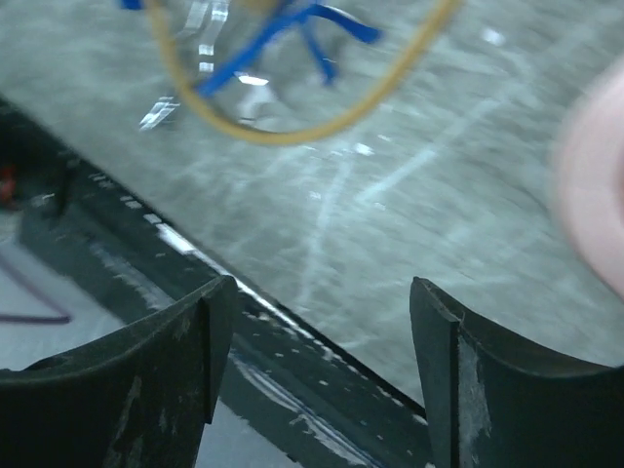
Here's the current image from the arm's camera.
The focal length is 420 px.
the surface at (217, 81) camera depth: 24.8 centimeters
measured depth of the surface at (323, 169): 28.1 centimeters
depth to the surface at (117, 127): 34.9 centimeters
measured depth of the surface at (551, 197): 22.6 centimeters
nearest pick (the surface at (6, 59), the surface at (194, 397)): the surface at (194, 397)
